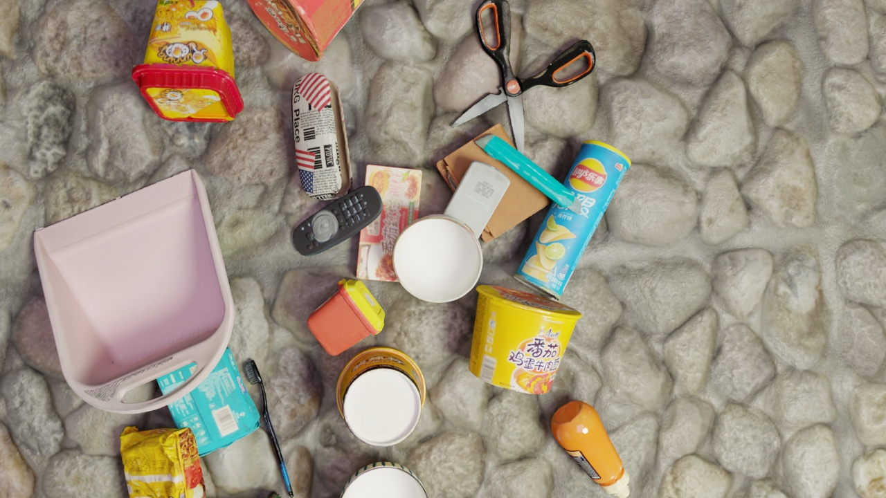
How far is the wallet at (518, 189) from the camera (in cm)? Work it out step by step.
Endpoints: (466, 142), (518, 224)
Actual size ≈ 13.1 cm
Apparent size = √((518 − 466)² + (224 − 142)²) = 97 px
Focal length ≈ 640 px
Distance from the camera = focal length × actual size / apparent size = 640 × 13.1 / 97 = 86.4 cm
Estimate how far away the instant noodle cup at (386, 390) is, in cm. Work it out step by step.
Endpoints: (380, 347), (380, 446)
Actual size ≈ 12.6 cm
Apparent size = 446 − 347 = 99 px
Distance from the camera = focal length × actual size / apparent size = 640 × 12.6 / 99 = 81.5 cm
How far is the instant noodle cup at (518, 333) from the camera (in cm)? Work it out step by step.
Endpoints: (476, 290), (581, 315)
Actual size ≈ 13.9 cm
Apparent size = √((581 − 476)² + (315 − 290)²) = 108 px
Distance from the camera = focal length × actual size / apparent size = 640 × 13.9 / 108 = 82.4 cm
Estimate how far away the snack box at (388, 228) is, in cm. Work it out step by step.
Endpoints: (395, 167), (383, 281)
Actual size ≈ 15.3 cm
Apparent size = √((395 − 383)² + (281 − 167)²) = 115 px
Distance from the camera = focal length × actual size / apparent size = 640 × 15.3 / 115 = 85.1 cm
